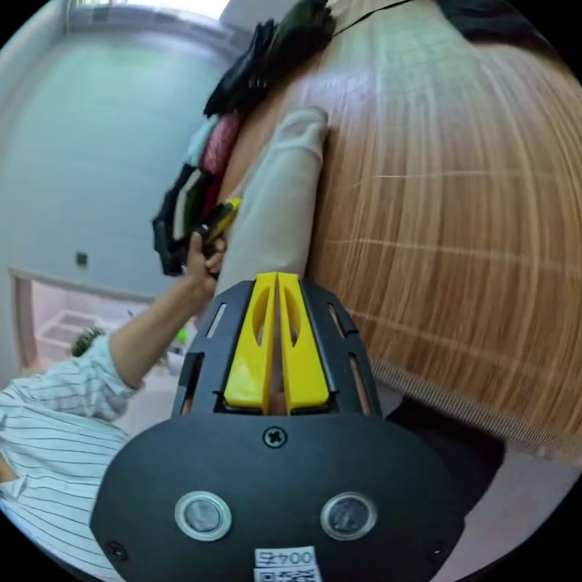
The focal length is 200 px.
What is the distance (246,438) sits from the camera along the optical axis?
4.5 centimetres

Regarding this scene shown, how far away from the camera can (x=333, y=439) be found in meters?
0.045

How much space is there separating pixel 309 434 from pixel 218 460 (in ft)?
0.081

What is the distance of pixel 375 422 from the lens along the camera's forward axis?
0.158 feet

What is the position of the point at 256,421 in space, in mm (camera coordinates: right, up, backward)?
(-9, -36, -49)

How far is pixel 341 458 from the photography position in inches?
1.60

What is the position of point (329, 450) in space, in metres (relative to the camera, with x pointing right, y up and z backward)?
(0.010, -0.041, -0.043)

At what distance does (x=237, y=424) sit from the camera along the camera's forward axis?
4.8 centimetres

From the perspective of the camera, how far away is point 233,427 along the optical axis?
4.7cm

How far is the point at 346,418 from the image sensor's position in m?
0.050

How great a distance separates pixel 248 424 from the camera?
0.157 feet

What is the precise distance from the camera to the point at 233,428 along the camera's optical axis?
0.153 feet

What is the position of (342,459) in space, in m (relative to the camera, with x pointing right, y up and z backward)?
(0.014, -0.043, -0.040)
